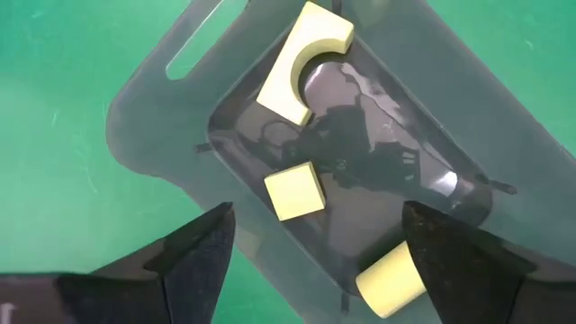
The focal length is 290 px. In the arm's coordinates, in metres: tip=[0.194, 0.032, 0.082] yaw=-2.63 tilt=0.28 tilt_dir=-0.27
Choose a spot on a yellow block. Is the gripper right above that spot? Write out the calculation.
Yellow block: pixel (391, 286)
Going straight down, the gripper lands at: (331, 171)
Gap right in the picture ≈ 0.038 m
Gap up in the picture ≈ -0.061 m
Picture right, in the arm's axes = (cos(yaw), sin(yaw)) = (cos(-2.63), sin(-2.63)) = (-0.872, -0.490)
Picture up, in the arm's axes = (-sin(yaw), cos(yaw)) = (0.490, -0.872)
Move = gap right * picture right + gap up * picture up = 0.038 * (-0.872, -0.490) + (-0.061) * (0.490, -0.872) = (-0.063, 0.035) m
Goal = tip + move = (0.194, 0.032) + (-0.063, 0.035) = (0.131, 0.067) m
Length of the move = sqrt((-0.063)^2 + 0.035^2) = 0.072 m
Lined up (within 0.02 m)? 0.072 >= 0.02, so no
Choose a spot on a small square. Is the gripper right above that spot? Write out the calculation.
Small square: pixel (292, 184)
Going straight down, the gripper lands at: (331, 171)
Gap right in the picture ≈ -0.023 m
Gap up in the picture ≈ -0.007 m
Picture right, in the arm's axes = (cos(yaw), sin(yaw)) = (cos(-2.63), sin(-2.63)) = (-0.872, -0.490)
Picture up, in the arm's axes = (-sin(yaw), cos(yaw)) = (0.490, -0.872)
Move = gap right * picture right + gap up * picture up = -0.023 * (-0.872, -0.490) + (-0.007) * (0.490, -0.872) = (0.017, 0.017) m
Goal = tip + move = (0.194, 0.032) + (0.017, 0.017) = (0.211, 0.049) m
Length of the move = sqrt(0.017^2 + 0.017^2) = 0.024 m
Lined up (within 0.02 m)? 0.024 >= 0.02, so no
